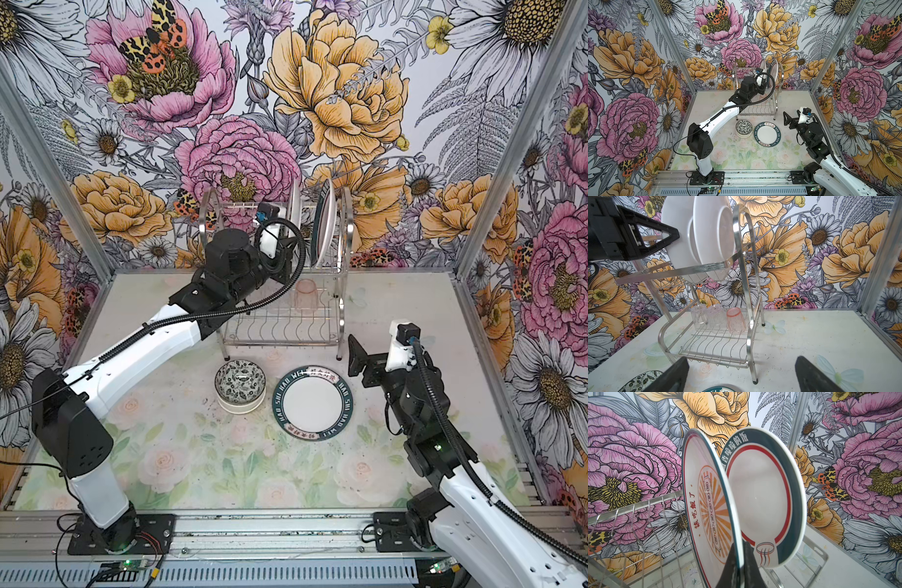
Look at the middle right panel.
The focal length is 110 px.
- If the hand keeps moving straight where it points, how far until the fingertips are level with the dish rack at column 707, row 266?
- 4.9 inches more.
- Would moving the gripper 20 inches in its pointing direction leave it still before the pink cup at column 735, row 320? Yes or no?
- no
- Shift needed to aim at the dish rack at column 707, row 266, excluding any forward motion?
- Move 2.2 inches left and 2.0 inches up to align with the dish rack at column 707, row 266.
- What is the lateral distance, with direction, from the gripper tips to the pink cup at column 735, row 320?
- Roughly 0.7 inches left.
